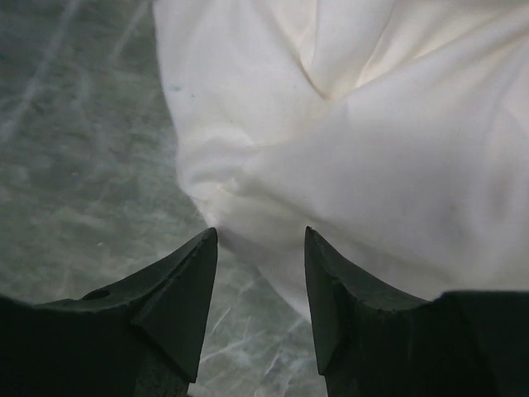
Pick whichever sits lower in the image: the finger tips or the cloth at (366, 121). The finger tips are lower in the image.
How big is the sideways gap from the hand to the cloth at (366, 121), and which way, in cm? Just about 4.3 centimetres to the right.
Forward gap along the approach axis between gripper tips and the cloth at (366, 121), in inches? 1.0 inches from the fingertips.
